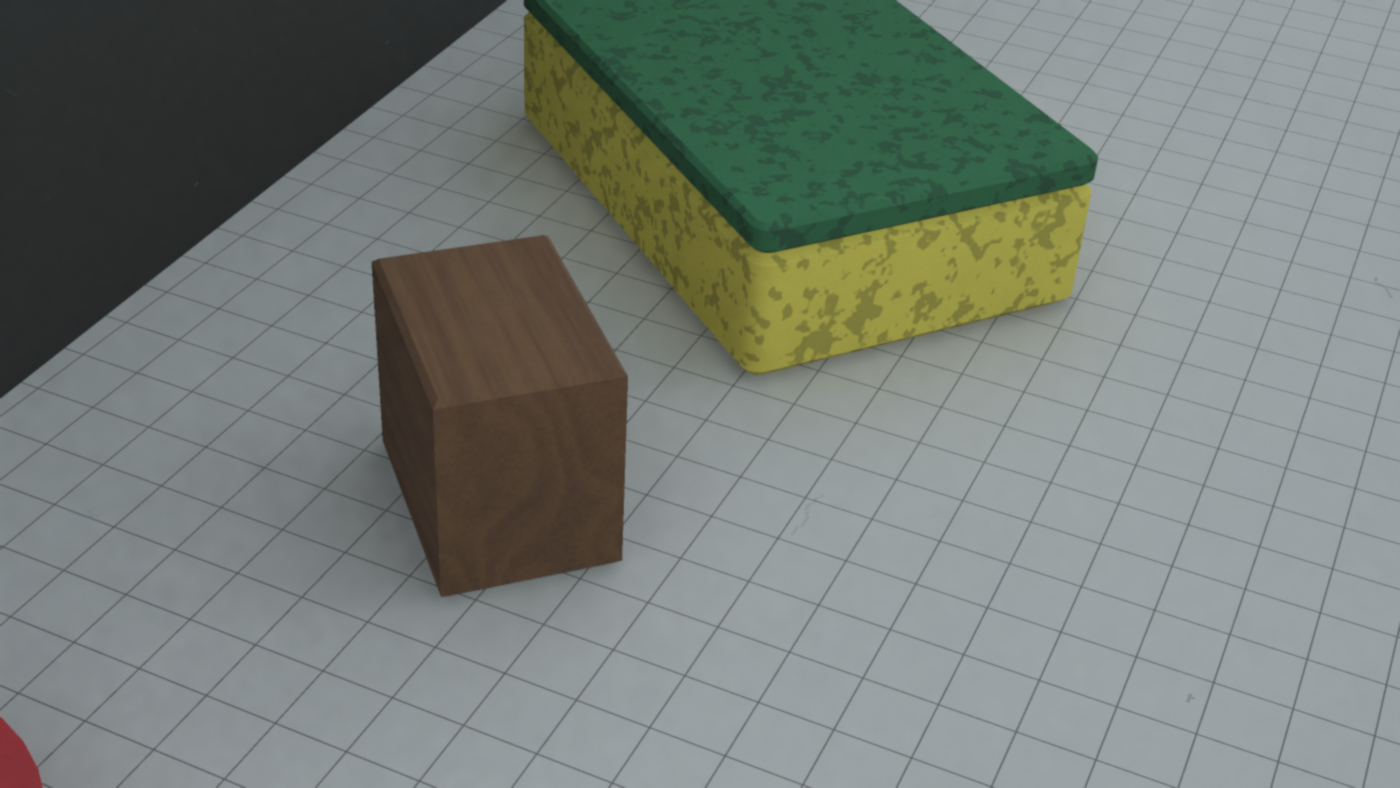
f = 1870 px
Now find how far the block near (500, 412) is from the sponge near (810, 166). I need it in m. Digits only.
0.093

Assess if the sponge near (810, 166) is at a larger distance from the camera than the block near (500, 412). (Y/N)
Y.

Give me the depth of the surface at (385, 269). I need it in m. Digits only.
0.290

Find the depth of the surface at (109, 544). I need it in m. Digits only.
0.291

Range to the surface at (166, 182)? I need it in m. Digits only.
0.349

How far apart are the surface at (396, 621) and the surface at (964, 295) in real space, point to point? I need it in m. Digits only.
0.127

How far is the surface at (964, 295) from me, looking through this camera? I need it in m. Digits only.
0.347

